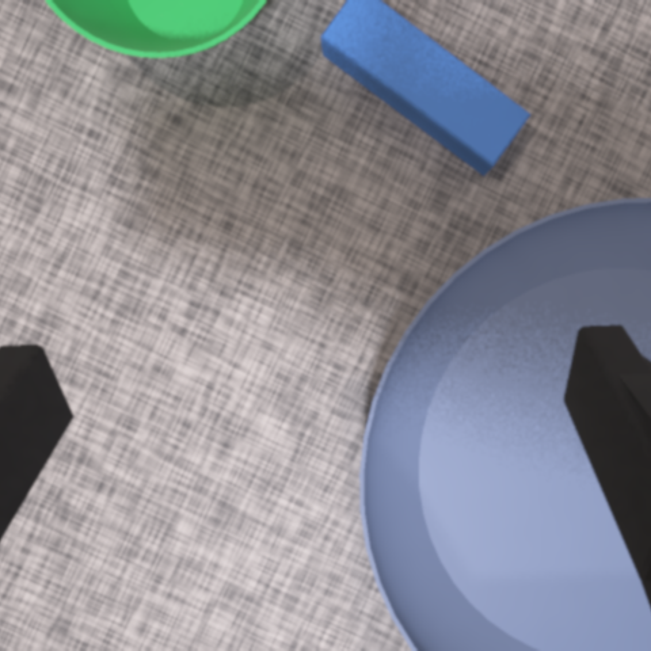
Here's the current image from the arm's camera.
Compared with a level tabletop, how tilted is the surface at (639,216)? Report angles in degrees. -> 50
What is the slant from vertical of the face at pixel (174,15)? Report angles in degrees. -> 90
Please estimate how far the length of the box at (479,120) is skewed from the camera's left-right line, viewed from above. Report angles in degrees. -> 36
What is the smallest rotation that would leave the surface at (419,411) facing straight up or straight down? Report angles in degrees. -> 31
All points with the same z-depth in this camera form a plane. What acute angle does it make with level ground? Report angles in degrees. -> 3
